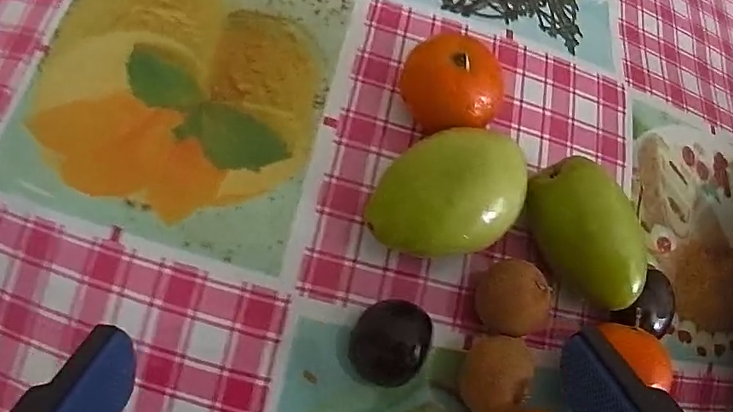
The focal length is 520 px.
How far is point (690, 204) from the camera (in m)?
0.205
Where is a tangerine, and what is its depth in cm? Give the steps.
Location: (451, 75)
Opposite edges: (399, 88), (502, 75)
Span in the image = sqrt((502 - 399)^2 + (88 - 75)^2) = 104 px
Physical span ≈ 3.6 cm
Depth = focal length * physical span / span in the image = 520 * 3.6 / 104 = 18.0 cm
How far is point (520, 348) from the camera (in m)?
0.151
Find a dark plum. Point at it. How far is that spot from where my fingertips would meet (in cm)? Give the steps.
Where the fingertips would meet: at (344, 313), depth ≈ 13.1 cm
Dark plum: at (389, 340), depth ≈ 14.4 cm
Forward = object depth - fingertip depth = 14.4 - 13.1 = 1.3 cm
Right of the fingertips ≈ 1.3 cm
Down from the fingertips ≈ 1.2 cm
Total distance = sqrt(forward^2 + right^2 + down^2) = sqrt(1.3^2 + 1.3^2 + 1.2^2) = 2.2 cm
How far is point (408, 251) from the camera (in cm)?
15.6
